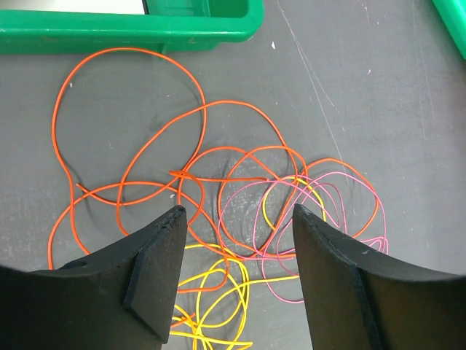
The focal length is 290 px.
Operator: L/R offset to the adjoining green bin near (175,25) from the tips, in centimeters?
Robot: Something like 3.7 centimeters left.
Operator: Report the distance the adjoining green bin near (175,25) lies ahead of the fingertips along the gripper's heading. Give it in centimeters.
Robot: About 9.0 centimeters along the axis.
